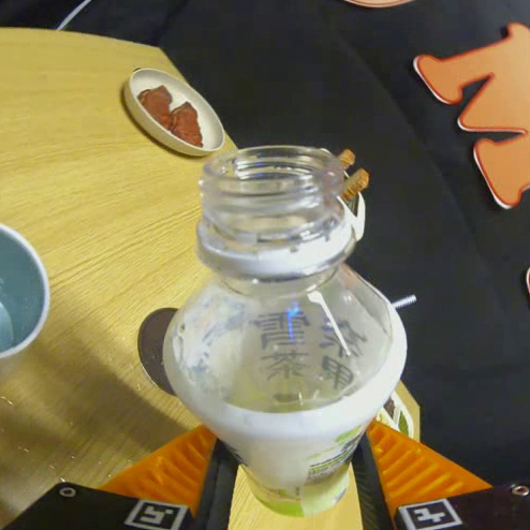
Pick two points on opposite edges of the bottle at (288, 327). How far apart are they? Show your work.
Real span ≈ 5.9 cm
Endpoints: (185, 304), (406, 355)
Apparent span = sqrt((406 - 185)^2 + (355 - 304)^2) = 227 px
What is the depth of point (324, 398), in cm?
7.6
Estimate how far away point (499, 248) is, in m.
0.599
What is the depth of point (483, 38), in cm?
43.3
